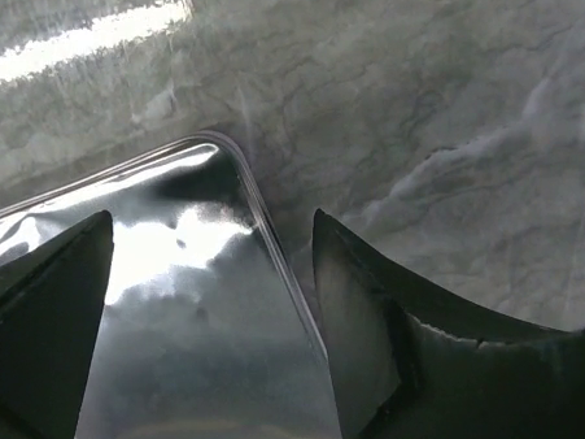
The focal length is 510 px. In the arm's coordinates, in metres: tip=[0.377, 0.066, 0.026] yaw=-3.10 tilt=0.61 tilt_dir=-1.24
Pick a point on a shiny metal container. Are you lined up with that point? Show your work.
Shiny metal container: at (210, 382)
Spot straight below the gripper: (222, 205)
Error right in the picture ≈ -0.004 m
Error up in the picture ≈ -0.070 m
Picture right, in the arm's axes = (cos(yaw), sin(yaw)) = (cos(-3.10), sin(-3.10)) = (-0.999, -0.042)
Picture up, in the arm's axes = (-sin(yaw), cos(yaw)) = (0.042, -0.999)
Move = error right × picture right + error up × picture up = -0.004 × (-0.999, -0.042) + (-0.070) × (0.042, -0.999) = (0.001, 0.070) m
New position = tip + move = (0.377, 0.066) + (0.001, 0.070) = (0.378, 0.136) m
Distance to move = √(0.001² + 0.070²) = 0.070 m
Lined up (within 0.02 m)? 0.070 ≥ 0.02, so no
